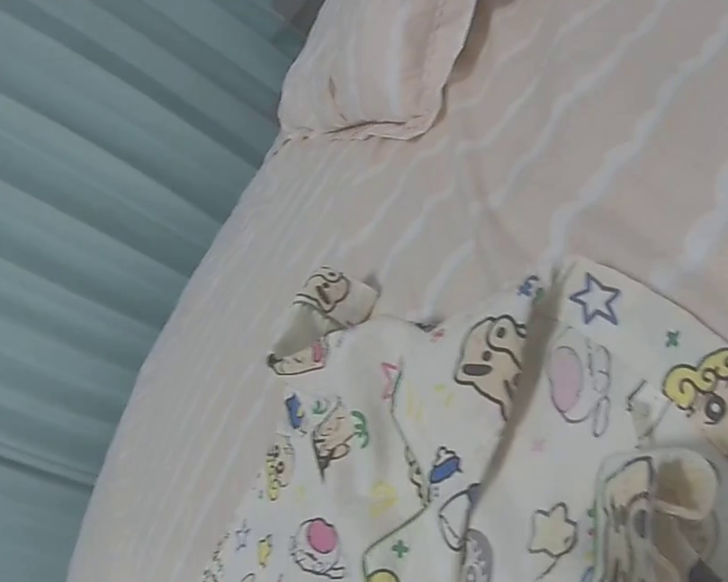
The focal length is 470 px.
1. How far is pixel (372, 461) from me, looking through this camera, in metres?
0.250 m.
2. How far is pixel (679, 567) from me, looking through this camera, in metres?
0.095 m.
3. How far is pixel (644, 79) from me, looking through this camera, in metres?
0.267 m.
